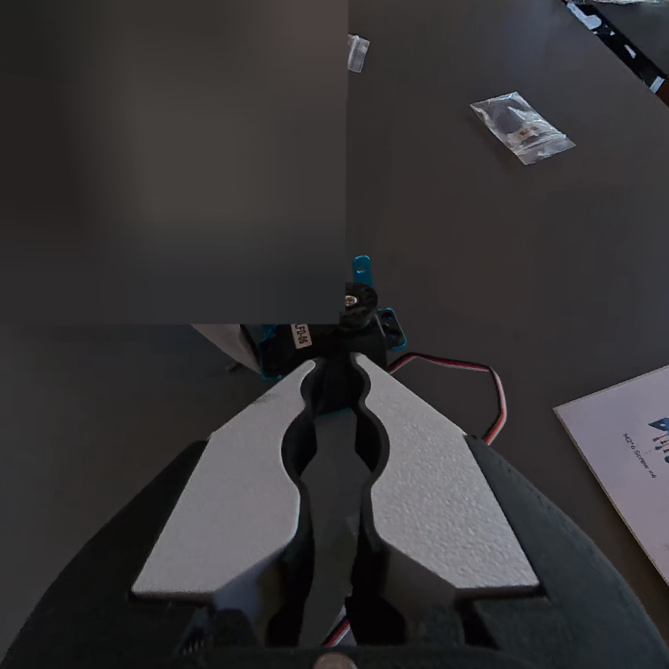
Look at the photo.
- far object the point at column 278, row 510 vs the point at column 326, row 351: the point at column 326, row 351
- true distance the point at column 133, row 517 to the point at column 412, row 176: 10 inches
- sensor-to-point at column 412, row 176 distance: 11 inches
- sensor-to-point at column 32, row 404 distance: 7 inches
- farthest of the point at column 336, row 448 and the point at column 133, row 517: the point at column 336, row 448
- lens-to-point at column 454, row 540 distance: 3 inches
